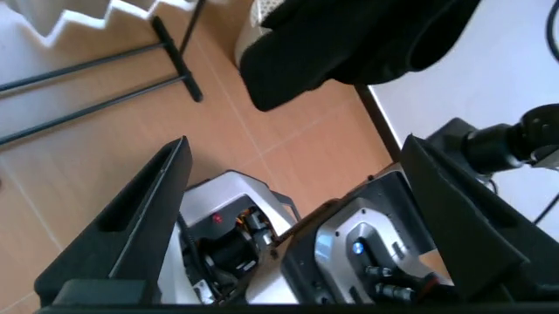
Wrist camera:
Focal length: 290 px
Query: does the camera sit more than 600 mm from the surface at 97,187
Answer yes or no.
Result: Yes.
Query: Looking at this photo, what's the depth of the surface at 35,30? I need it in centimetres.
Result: I'd say 101.1 cm.
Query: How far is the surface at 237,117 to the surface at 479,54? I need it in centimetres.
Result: About 109.2 cm.
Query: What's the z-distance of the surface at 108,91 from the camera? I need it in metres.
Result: I'd estimate 1.097 m.
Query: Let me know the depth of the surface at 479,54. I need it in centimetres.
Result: Its depth is about 121.0 cm.
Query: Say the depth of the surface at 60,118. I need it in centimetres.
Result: Roughly 99.5 cm from the viewpoint.
